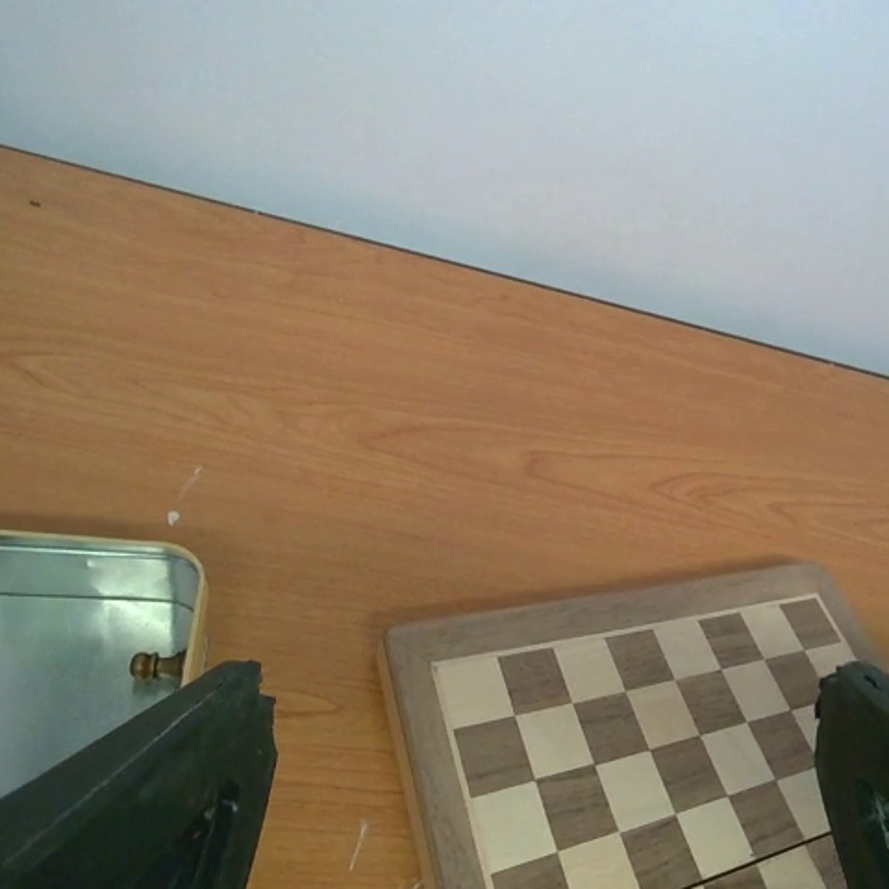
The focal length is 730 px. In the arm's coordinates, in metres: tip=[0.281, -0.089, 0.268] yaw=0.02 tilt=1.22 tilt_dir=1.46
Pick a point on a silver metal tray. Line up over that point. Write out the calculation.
Silver metal tray: pixel (50, 612)
Where the gripper would land: below the image
Offset right in the image ≈ -0.146 m
Offset up in the image ≈ 0.127 m
Image right, in the arm's axes = (cos(yaw), sin(yaw)) = (cos(0.02), sin(0.02)) = (1.000, 0.020)
Image up, in the arm's axes = (-sin(yaw), cos(yaw)) = (-0.020, 1.000)
Move = offset right · image right + offset up · image up = -0.146 · (1.000, 0.020) + 0.127 · (-0.020, 1.000) = (-0.149, 0.124) m
Goal = tip + move = (0.281, -0.089) + (-0.149, 0.124) = (0.132, 0.035) m
Length of the move = √((-0.149)² + 0.124²) = 0.194 m
Lined up already (within 0.02 m)? 0.194 ≥ 0.02, so no
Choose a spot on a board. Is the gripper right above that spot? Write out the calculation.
Board: pixel (606, 741)
Where the gripper would land: below the image
Offset right in the image ≈ 0.111 m
Offset up in the image ≈ 0.097 m
Image right, in the arm's axes = (cos(yaw), sin(yaw)) = (cos(0.02), sin(0.02)) = (1.000, 0.020)
Image up, in the arm's axes = (-sin(yaw), cos(yaw)) = (-0.020, 1.000)
Move = offset right · image right + offset up · image up = 0.111 · (1.000, 0.020) + 0.097 · (-0.020, 1.000) = (0.109, 0.099) m
Goal = tip + move = (0.281, -0.089) + (0.109, 0.099) = (0.390, 0.010) m
Length of the move = √(0.109² + 0.099²) = 0.147 m
Lined up (within 0.02 m)? 0.147 ≥ 0.02, so no
